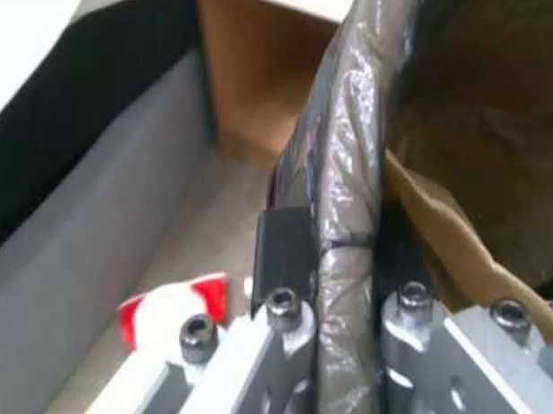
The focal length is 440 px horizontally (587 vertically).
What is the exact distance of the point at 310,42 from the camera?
937mm

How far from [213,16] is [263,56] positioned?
5.89 inches

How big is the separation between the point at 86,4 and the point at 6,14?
139 mm

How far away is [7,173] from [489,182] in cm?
51.9

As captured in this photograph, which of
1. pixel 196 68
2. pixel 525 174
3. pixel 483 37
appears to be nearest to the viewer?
pixel 483 37

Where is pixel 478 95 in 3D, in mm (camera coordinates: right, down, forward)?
(98, -41, 211)

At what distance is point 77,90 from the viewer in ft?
1.87

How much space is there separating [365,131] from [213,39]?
0.67 m

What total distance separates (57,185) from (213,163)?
321 millimetres

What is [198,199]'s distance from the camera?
0.82 meters

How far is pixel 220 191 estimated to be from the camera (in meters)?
0.84

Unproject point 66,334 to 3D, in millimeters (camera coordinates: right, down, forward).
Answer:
(-297, 134, 635)

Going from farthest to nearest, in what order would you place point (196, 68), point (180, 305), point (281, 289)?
point (196, 68) → point (180, 305) → point (281, 289)

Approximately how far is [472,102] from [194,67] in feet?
1.98

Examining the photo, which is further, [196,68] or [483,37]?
[196,68]

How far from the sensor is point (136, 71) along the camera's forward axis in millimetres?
645

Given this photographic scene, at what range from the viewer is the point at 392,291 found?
0.355 ft

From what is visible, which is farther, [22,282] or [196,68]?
[196,68]

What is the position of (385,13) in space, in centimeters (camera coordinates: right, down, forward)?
(2.8, -3.8, 11.2)

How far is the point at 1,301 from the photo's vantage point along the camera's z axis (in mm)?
537

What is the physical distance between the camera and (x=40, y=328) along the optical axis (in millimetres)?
596

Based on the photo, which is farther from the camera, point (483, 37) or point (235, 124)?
point (235, 124)

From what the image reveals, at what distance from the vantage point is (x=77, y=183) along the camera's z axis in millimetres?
601
